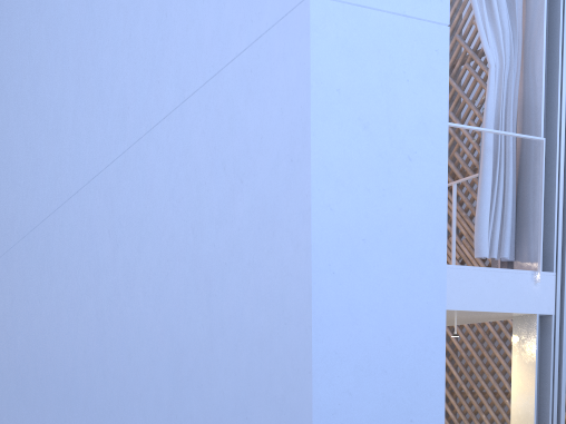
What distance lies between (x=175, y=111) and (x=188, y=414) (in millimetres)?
479

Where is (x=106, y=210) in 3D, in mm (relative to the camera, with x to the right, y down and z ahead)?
(-357, 6, 1978)

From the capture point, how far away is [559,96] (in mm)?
3802

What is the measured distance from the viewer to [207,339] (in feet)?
4.63

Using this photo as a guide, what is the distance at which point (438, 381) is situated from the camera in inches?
45.6

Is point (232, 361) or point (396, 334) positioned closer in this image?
point (396, 334)

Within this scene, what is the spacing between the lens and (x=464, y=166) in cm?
679

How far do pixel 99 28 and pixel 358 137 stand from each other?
1024 millimetres

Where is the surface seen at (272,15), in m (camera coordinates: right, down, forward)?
(-0.01, -0.23, 1.26)

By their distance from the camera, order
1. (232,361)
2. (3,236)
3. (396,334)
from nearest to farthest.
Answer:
(396,334)
(232,361)
(3,236)

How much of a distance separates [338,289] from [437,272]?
14 cm

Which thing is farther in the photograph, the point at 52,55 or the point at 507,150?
the point at 507,150

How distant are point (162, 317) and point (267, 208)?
0.47m

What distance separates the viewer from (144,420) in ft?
5.58

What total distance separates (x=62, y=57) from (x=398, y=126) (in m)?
1.35

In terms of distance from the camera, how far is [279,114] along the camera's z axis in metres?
1.22

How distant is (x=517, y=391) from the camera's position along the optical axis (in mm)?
3655

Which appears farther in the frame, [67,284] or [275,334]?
[67,284]

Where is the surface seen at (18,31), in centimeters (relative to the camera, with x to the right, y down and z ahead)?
(-73, -47, 289)

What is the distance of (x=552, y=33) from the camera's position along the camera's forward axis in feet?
12.7

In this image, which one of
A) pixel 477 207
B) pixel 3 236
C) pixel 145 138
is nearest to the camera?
pixel 145 138

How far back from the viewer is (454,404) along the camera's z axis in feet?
21.5

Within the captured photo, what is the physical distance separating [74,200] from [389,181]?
48.6 inches
